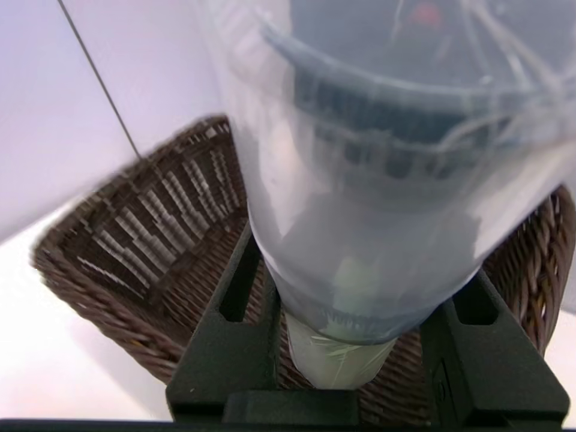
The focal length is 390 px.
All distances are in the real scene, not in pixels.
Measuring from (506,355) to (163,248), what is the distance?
0.971 feet

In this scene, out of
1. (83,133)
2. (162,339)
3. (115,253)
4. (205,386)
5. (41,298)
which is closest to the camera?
(205,386)

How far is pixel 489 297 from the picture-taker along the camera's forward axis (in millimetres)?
100

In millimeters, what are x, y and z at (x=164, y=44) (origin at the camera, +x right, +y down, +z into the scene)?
(-116, -162, 375)

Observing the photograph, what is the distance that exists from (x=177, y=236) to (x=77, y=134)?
260mm

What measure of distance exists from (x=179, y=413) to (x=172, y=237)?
0.272m

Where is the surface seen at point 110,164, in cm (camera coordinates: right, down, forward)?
(-24.3, -7.1, 54.6)

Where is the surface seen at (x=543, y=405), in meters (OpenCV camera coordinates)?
(0.051, 0.038, 0.074)

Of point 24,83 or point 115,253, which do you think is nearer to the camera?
point 115,253

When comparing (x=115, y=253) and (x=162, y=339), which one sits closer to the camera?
(x=162, y=339)

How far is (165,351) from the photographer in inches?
7.26

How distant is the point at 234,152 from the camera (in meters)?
0.361

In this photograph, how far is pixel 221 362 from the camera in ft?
0.289

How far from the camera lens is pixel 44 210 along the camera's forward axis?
0.507 m

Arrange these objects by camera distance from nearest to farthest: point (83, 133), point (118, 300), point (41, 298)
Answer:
point (118, 300) → point (41, 298) → point (83, 133)

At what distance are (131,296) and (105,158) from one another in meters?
0.299

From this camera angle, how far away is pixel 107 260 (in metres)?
0.300

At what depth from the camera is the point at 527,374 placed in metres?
0.080

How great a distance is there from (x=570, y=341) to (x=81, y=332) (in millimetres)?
374

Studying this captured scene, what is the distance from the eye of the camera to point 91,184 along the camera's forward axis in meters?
0.537

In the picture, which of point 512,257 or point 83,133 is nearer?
point 512,257

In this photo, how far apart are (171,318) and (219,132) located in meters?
0.163

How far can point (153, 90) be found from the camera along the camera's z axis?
0.435 meters
